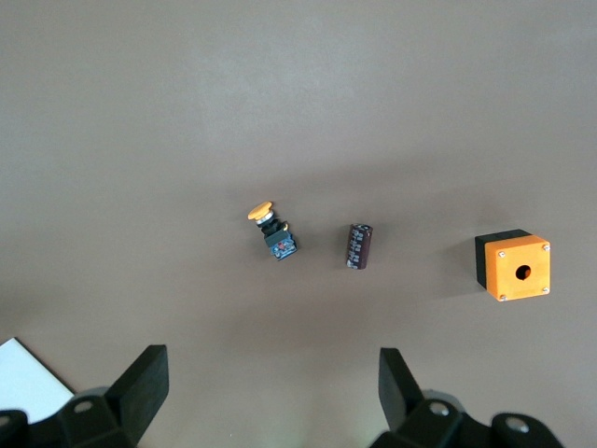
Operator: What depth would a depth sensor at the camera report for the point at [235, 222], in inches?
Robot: 21 inches
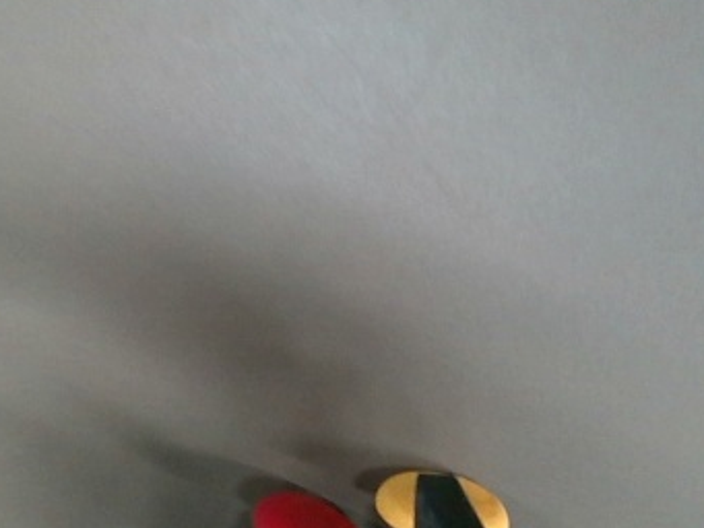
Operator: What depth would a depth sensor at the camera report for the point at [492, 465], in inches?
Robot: 11 inches
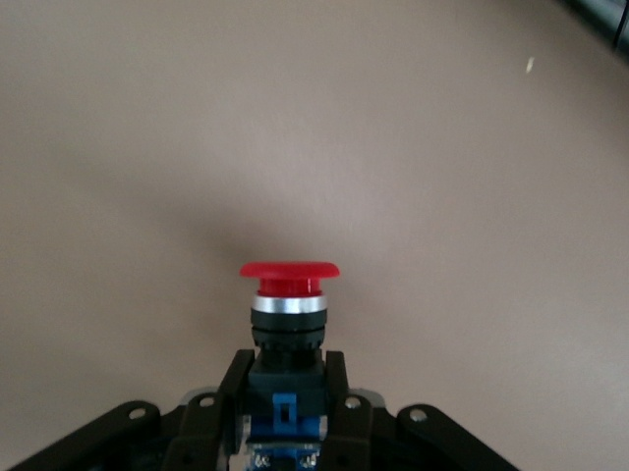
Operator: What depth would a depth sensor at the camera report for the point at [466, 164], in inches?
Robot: 14 inches
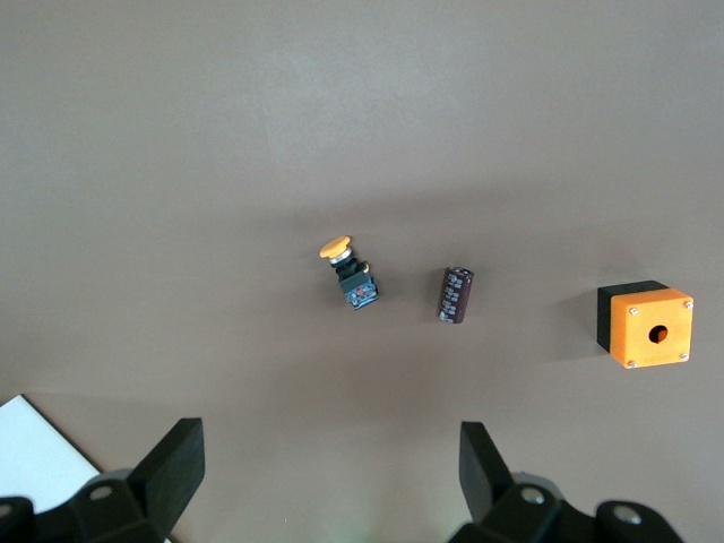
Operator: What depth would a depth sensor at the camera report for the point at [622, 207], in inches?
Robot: 20 inches
